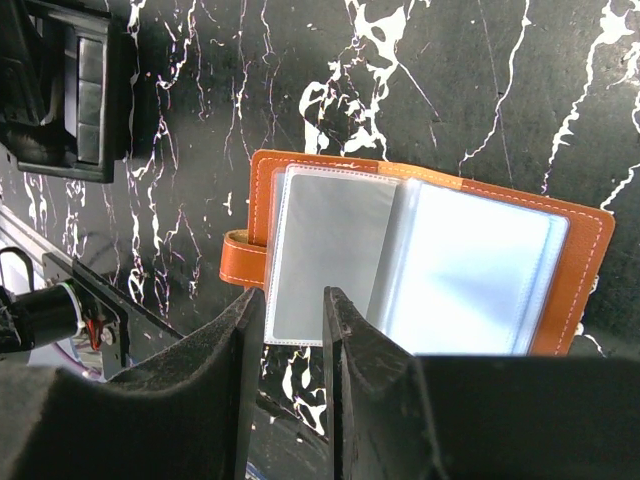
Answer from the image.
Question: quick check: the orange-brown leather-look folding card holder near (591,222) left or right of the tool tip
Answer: right

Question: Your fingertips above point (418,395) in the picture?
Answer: yes

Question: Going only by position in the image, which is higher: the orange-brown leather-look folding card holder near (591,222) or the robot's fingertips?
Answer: the orange-brown leather-look folding card holder near (591,222)

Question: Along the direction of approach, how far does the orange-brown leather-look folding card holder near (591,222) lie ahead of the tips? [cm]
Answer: 1.8 centimetres

